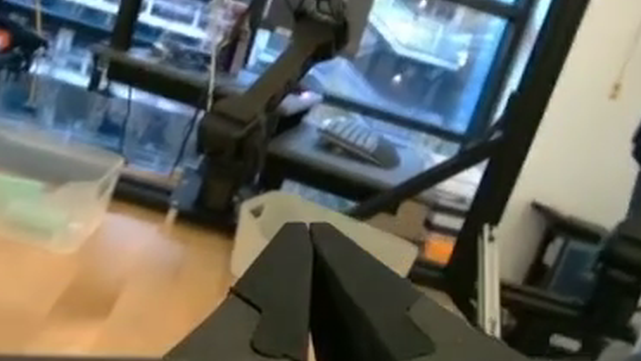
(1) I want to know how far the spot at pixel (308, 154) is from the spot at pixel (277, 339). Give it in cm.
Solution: 109.1 centimeters.
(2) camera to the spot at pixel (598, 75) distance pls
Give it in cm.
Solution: 307.0 centimeters.
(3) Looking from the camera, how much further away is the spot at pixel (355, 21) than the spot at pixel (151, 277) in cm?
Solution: 88.5 centimeters.
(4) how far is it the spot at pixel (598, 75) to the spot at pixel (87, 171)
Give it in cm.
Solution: 299.0 centimeters.
